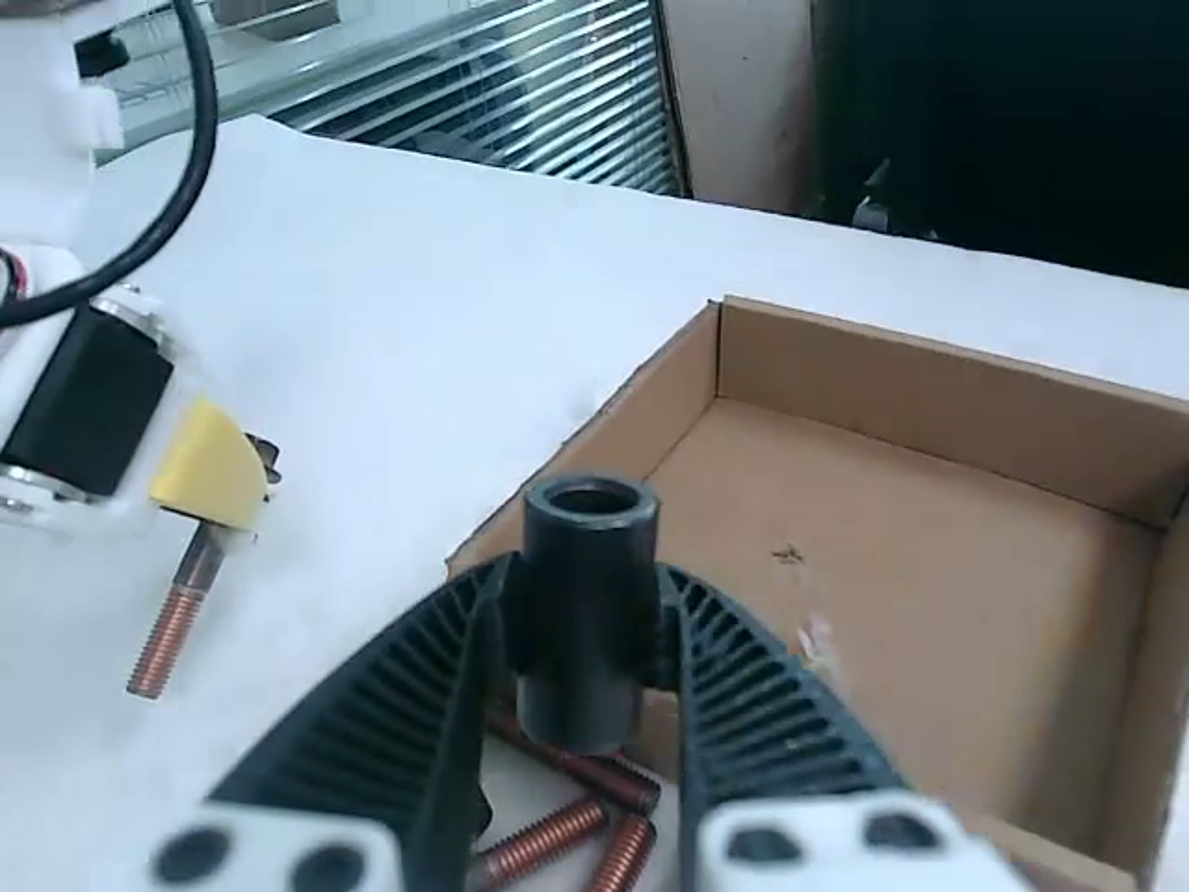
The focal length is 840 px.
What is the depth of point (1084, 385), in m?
0.24
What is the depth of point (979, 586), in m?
0.23
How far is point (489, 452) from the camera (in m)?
0.29
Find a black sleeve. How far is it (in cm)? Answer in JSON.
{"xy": [589, 560], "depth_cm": 11.2}
